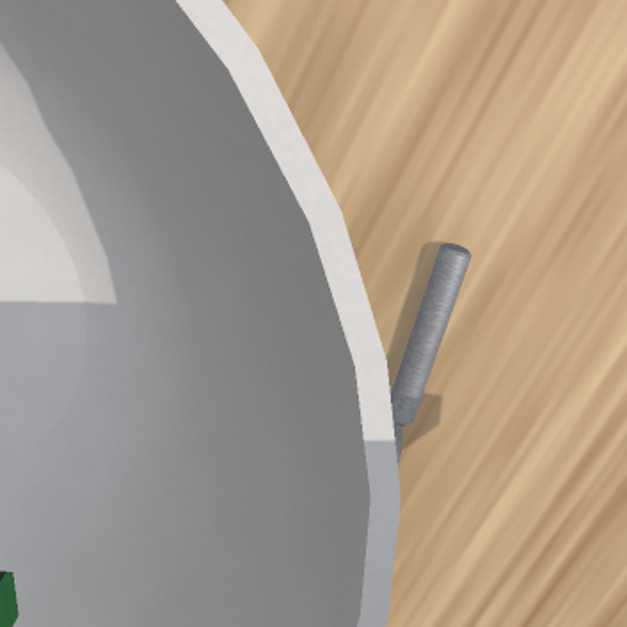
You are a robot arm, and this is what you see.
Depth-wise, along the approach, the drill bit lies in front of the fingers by 1.8 inches.
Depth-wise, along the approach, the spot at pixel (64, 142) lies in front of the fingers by 1.8 inches.
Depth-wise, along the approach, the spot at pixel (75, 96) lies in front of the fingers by 1.5 inches.
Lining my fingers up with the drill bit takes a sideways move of 0.3 inches right.
